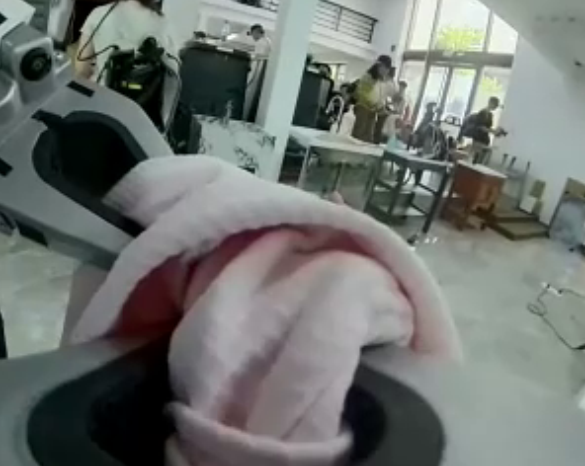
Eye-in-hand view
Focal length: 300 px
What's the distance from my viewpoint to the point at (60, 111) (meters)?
0.12

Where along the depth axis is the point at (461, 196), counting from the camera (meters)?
3.58

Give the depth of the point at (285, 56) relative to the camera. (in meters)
1.86

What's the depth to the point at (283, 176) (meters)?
2.67

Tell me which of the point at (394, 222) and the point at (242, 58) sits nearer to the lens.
point at (242, 58)

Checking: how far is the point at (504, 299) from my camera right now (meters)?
2.32

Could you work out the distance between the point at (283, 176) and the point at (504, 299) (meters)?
2.17

